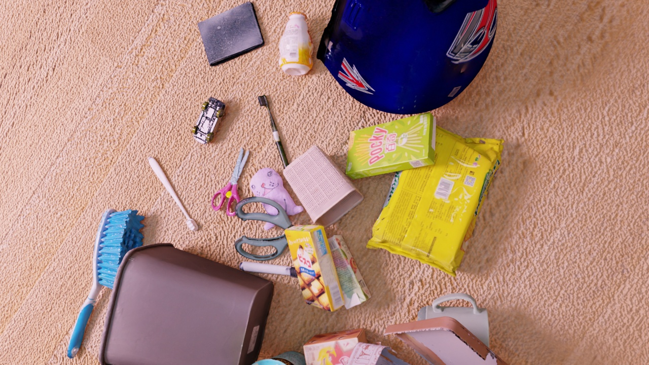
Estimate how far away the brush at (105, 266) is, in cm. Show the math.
Edge pixels: (110, 209), (72, 358)
True size across the line of sight: about 30.0 cm
Size in pixels = sqrt((110 - 72)^2 + (358 - 209)^2) = 154 px
Focal length: about 470 px
Distance from the camera = focal length * true size / size in pixels = 470 * 30.0 / 154 = 91.6 cm
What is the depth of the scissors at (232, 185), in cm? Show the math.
Edge pixels: (248, 150), (227, 214)
True size across the line of sight: about 12.9 cm
Size in pixels = sqrt((248 - 227)^2 + (214 - 150)^2) = 67 px
Distance from the camera = focal length * true size / size in pixels = 470 * 12.9 / 67 = 90.5 cm
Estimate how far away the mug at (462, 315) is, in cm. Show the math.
Edge pixels: (418, 312), (489, 339)
True size across the line of sight: about 12.0 cm
Size in pixels = sqrt((489 - 418)^2 + (339 - 312)^2) = 76 px
Distance from the camera = focal length * true size / size in pixels = 470 * 12.0 / 76 = 74.2 cm
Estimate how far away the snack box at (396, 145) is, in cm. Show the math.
Edge pixels: (346, 155), (435, 138)
True size across the line of sight: about 15.0 cm
Size in pixels = sqrt((435 - 346)^2 + (155 - 138)^2) = 91 px
Distance from the camera = focal length * true size / size in pixels = 470 * 15.0 / 91 = 77.5 cm
